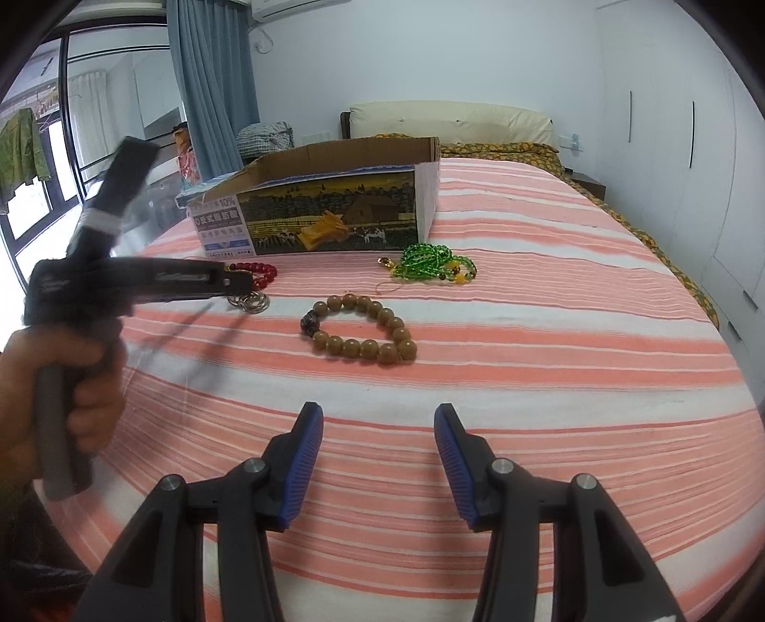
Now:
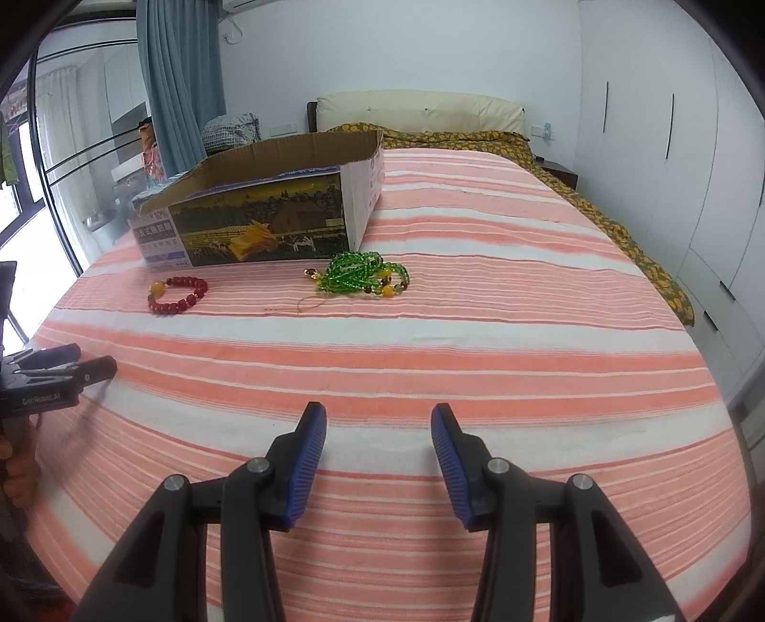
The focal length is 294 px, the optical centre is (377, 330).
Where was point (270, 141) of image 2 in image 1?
[323, 144]
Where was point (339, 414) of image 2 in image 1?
[431, 379]
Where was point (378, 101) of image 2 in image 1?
[410, 112]
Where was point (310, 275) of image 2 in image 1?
[383, 264]
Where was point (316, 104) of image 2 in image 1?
[349, 114]
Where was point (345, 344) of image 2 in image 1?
[428, 321]
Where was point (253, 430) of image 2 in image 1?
[344, 395]
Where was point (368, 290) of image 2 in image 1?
[443, 277]
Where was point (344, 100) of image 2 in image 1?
[377, 111]
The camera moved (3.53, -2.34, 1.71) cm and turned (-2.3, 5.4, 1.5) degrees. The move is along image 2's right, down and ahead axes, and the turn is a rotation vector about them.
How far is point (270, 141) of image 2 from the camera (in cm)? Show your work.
In image 1: (323, 144)
Lens distortion: too large to triangulate
Depth ≈ 34.1 cm
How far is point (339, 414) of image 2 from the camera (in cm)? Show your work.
In image 1: (431, 379)
Lens distortion: small
Corrected for the turn = (431, 379) rotated by (2.3, -5.4, -1.5) degrees = (404, 365)
Disparity in x = 404 − 339 = 65 px
Pixels from centre = 404 − 377 = 27 px
Depth = (focal length × move right − pixels from centre × move ahead) / disparity = (294 × 3.53 − 27 × 1.71) / 65 = (1037.82 − 46.17) / 65 = 991.65 / 65 = 15.3 cm
